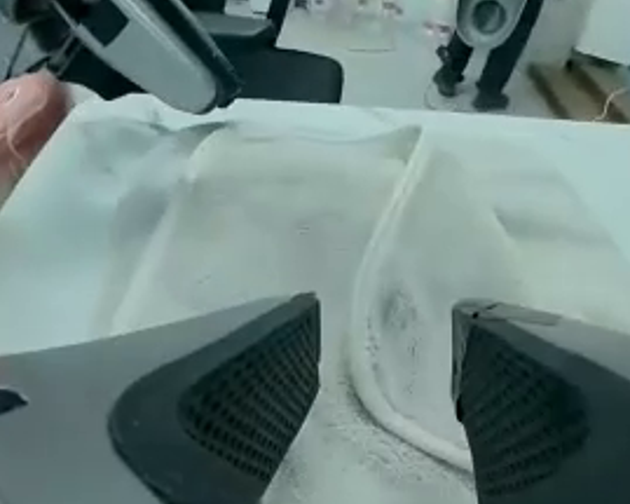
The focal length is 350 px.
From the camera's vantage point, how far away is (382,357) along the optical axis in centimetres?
17.0

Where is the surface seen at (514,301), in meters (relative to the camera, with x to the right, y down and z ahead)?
(0.109, 0.033, 0.187)

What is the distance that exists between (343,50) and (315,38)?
0.828 ft

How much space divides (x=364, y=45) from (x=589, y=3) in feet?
5.415

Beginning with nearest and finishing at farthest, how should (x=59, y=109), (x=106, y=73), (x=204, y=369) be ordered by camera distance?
(x=204, y=369) → (x=106, y=73) → (x=59, y=109)

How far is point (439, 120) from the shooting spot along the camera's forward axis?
288mm

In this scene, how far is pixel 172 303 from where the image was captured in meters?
0.180

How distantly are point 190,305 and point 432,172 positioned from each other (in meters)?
0.180

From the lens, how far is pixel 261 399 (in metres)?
0.101

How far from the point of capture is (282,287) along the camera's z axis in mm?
189

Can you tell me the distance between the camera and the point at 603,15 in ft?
5.007

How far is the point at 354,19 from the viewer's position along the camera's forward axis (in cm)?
220.1

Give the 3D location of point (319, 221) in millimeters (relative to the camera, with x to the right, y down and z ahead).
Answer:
(3, -18, 216)

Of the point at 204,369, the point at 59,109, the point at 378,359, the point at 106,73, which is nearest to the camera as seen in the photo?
the point at 204,369

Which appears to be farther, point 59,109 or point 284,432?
point 59,109

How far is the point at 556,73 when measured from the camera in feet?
6.116

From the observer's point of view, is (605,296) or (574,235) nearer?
(605,296)

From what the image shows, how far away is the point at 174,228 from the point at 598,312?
0.253 m

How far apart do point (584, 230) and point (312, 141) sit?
0.706 ft

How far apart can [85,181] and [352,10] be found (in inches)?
102.48

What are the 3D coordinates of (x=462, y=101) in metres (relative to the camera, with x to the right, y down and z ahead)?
(0.808, -0.796, 1.706)

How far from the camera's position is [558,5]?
5.236ft

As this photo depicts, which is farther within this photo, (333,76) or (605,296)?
(333,76)
